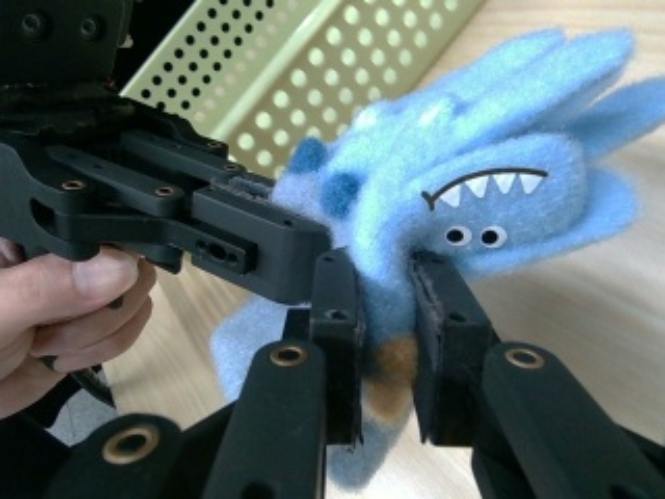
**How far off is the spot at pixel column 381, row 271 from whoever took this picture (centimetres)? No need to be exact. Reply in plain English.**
The distance between the lens and the spot at pixel column 381, row 271 is 9 centimeters.

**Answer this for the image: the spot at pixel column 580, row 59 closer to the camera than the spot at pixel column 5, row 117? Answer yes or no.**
Yes

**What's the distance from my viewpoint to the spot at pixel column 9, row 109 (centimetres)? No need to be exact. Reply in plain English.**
The z-distance from the camera to the spot at pixel column 9, row 109 is 14 centimeters.

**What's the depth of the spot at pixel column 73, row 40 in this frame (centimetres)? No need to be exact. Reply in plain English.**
From the viewpoint of this photo, the spot at pixel column 73, row 40 is 16 centimeters away.

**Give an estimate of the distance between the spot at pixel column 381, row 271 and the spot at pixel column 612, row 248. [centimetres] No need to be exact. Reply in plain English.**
In the real scene, the spot at pixel column 381, row 271 and the spot at pixel column 612, row 248 are separated by 14 centimeters, point to point.

